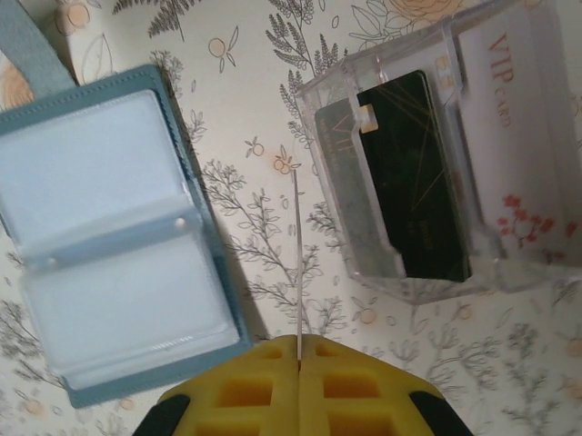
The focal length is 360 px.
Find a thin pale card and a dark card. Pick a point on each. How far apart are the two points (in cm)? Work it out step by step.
Thin pale card: pixel (299, 280), depth ≈ 19.1 cm
Dark card: pixel (414, 173), depth ≈ 14.4 cm
Gap across the image ≈ 6.9 cm
Depth gap = 19.1 − 14.4 = 4.7 cm
Total distance = √(gap across the image² + depth gap²) = √(6.9² + 4.7²) = 8.3 cm
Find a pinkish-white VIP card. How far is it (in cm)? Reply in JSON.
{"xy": [515, 136], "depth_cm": 12.7}
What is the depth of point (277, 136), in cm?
17.9
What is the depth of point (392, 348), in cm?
20.2
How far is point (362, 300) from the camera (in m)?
0.196
